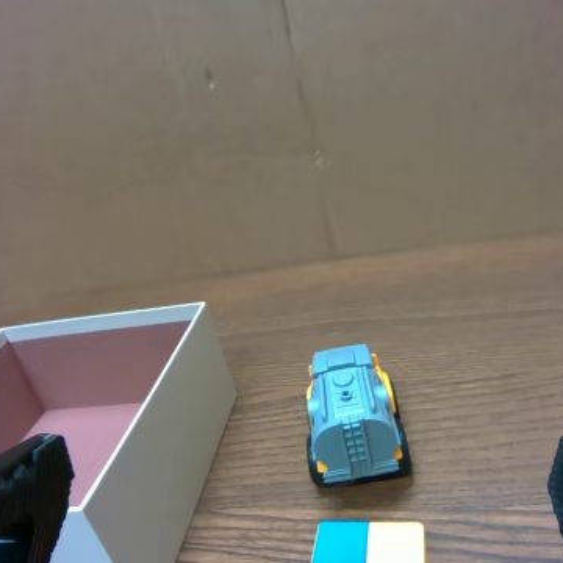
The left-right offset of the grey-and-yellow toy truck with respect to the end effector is 3 cm right.
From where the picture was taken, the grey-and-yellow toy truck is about 29 cm away.
